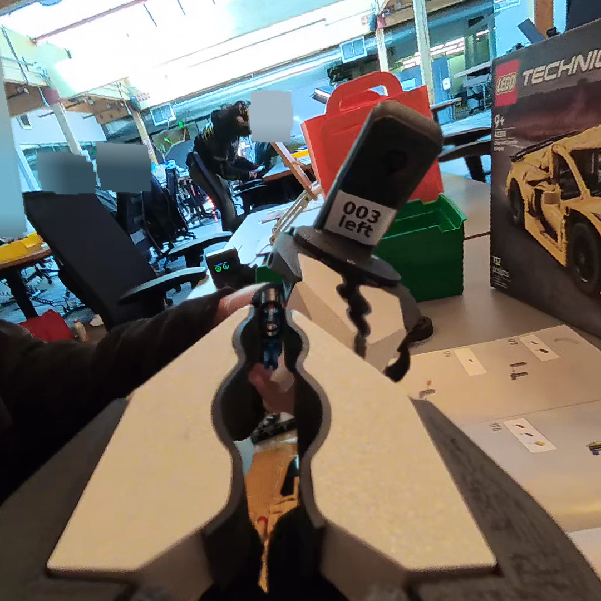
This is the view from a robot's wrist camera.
| point <513, 62> camera depth | 51.0 centimetres |
| point <182, 213> camera range | 482.1 centimetres |
| estimated 3D distance, point <543, 395> to point <513, 62> | 34.4 centimetres |
| point <218, 433> distance from viewpoint | 8.3 centimetres |
| point <152, 220> camera distance | 447.8 centimetres |
